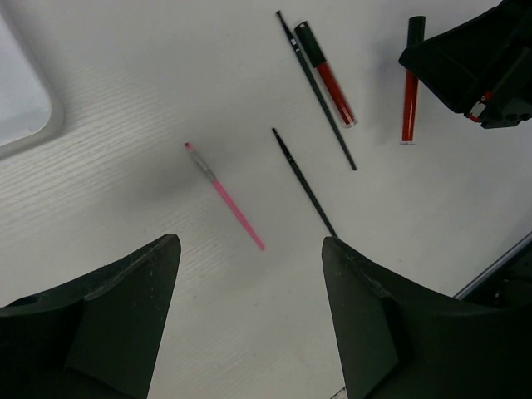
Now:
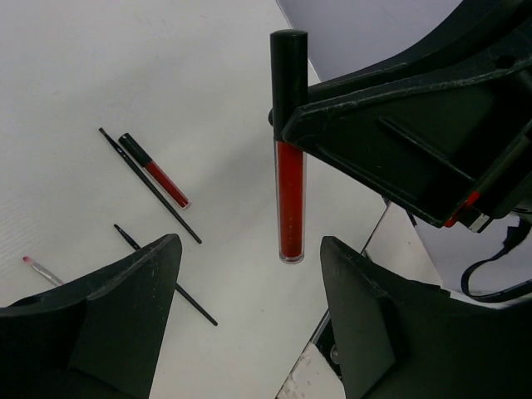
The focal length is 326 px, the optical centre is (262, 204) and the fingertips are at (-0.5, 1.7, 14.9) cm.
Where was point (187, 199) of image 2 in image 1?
[353, 115]
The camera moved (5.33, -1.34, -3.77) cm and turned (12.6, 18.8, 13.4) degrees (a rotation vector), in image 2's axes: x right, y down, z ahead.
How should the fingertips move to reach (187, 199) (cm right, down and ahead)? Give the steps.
In image 1: (353, 115)
Lens distortion: small
Corrected for the turn = (353, 115) rotated by (-12.6, -18.8, -13.4) degrees = (230, 185)
Disparity in x = 230 - 187 = 43 px
Pixels from centre = 230 - 262 = -32 px
Depth = (focal length · move right - pixels from centre · move ahead) / disparity = (326 · 5.33 - (-32) · (-3.77)) / 43 = (1737.58 - 120.64) / 43 = 1616.94 / 43 = 37.6 cm
Right of the camera = (x - centre x) · depth / focal length = (187 - 262) · 37.6 / 326 = -8.7 cm
Down from the camera = (y - centre y) · depth / focal length = (199 - 204) · 37.6 / 326 = -0.6 cm
From the fingertips = (right, down, depth) - fingertips = (-8.7, -0.6, 37.6) - (-0.5, 1.7, 14.9) = (-8.2, -2.3, 22.7) cm
Would closing now pinch that exact spot? no
